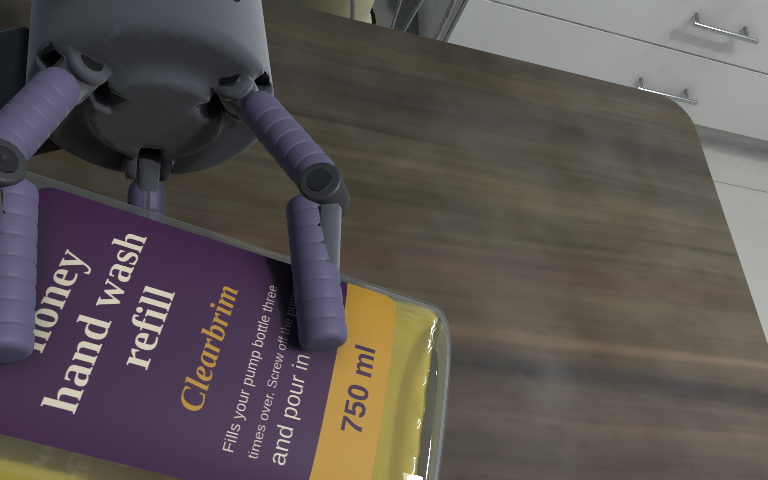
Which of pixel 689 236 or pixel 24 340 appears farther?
pixel 689 236

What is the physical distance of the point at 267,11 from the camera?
0.576 meters

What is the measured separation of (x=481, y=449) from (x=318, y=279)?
10.60 inches

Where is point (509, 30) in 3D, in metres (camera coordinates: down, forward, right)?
(-0.459, 1.558, 0.275)

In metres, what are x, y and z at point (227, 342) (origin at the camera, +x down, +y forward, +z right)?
(0.029, 0.199, -0.044)

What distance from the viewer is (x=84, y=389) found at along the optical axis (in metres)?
0.180

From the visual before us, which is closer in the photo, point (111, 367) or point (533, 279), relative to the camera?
point (111, 367)

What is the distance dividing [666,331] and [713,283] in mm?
77

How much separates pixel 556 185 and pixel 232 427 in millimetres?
438

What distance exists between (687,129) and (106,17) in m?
0.589

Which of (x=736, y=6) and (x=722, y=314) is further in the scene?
(x=736, y=6)

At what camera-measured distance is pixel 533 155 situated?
0.586 meters

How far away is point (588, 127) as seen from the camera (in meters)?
0.628

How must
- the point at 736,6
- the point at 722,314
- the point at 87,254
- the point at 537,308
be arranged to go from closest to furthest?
the point at 87,254 → the point at 537,308 → the point at 722,314 → the point at 736,6

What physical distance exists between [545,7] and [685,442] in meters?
1.209

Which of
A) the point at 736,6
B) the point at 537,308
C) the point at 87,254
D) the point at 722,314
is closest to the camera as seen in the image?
the point at 87,254

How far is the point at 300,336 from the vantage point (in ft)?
0.659

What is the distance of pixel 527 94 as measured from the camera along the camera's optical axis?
625 mm

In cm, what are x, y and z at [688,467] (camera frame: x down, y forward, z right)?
(15.2, 47.5, 20.3)

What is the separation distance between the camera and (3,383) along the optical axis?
174 mm

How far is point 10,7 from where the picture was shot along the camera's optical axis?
0.497 m

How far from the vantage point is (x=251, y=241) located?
0.460 m

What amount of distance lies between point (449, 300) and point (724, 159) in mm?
1714
